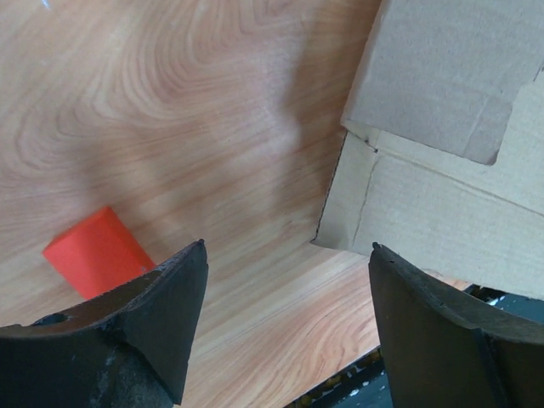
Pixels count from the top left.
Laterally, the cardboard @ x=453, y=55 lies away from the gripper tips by 0.051m to the right.
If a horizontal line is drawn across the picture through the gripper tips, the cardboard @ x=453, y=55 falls above it.
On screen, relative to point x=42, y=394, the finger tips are higher.
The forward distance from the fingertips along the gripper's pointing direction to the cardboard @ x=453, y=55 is 0.027m.
